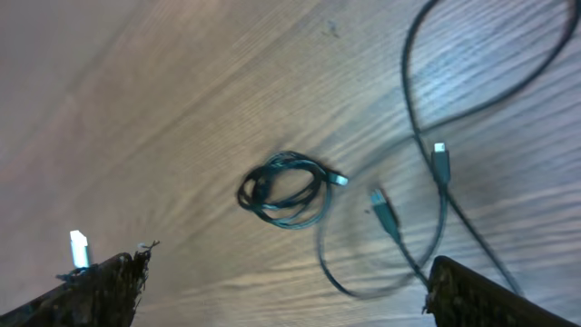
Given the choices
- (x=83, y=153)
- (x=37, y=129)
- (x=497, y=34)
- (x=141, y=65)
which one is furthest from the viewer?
(x=37, y=129)

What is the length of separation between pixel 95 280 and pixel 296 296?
26.4cm

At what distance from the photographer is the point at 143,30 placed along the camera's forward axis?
0.391 m

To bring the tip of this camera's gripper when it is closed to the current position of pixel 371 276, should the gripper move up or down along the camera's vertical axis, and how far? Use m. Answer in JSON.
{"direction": "down", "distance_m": 0.069}

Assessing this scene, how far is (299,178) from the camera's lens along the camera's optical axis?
0.294 metres

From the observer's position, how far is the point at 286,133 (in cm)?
29.8

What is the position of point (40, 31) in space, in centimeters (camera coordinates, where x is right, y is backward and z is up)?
(-42.7, -50.3, 22.5)

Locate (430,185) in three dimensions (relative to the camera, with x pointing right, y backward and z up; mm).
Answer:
(115, -237, -19)

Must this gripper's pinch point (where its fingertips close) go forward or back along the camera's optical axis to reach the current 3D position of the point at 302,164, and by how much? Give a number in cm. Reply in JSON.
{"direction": "forward", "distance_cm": 18.4}

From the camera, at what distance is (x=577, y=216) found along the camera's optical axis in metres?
0.195

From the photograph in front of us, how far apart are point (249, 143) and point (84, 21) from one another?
361mm

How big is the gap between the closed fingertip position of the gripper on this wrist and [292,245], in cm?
21.5

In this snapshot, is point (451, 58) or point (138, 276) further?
point (451, 58)

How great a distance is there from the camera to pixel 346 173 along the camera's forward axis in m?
0.270

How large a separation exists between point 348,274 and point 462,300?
0.688ft

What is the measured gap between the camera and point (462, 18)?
21.8 cm

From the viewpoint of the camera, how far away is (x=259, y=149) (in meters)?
0.315

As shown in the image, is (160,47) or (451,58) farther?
(160,47)

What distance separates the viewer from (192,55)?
35.2 cm

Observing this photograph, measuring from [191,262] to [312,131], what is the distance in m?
0.239

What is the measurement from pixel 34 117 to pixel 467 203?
0.720 m

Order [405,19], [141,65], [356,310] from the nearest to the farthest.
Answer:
[405,19] → [356,310] → [141,65]

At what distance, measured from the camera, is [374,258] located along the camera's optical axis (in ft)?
0.864

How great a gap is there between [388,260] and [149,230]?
32.6cm

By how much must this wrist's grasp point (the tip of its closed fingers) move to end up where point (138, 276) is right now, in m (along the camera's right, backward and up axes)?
(-0.048, 0.000, -0.002)

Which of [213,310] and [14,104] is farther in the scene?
[14,104]

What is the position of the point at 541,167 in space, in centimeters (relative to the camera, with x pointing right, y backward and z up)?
(17.6, -20.2, -0.4)
